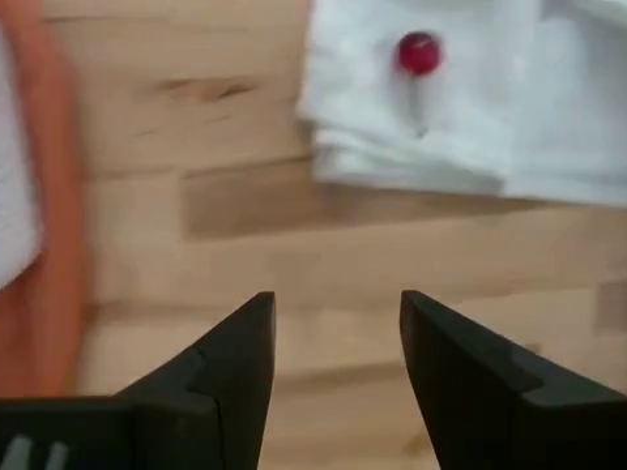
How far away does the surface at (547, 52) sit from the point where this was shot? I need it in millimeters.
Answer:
About 245 mm.
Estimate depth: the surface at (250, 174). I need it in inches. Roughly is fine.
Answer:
About 9 in.
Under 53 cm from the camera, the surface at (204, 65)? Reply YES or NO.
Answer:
YES.
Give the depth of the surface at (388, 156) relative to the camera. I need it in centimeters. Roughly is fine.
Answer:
About 24 cm.
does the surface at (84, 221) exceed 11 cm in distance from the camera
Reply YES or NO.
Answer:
YES.
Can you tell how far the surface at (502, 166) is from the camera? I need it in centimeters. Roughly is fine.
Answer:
About 25 cm.
